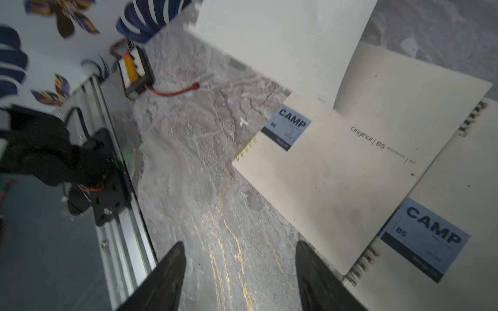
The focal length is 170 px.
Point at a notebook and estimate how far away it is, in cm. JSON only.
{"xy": [336, 182], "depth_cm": 23.0}
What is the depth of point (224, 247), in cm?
24.9
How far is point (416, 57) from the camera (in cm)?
25.1
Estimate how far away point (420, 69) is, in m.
0.244
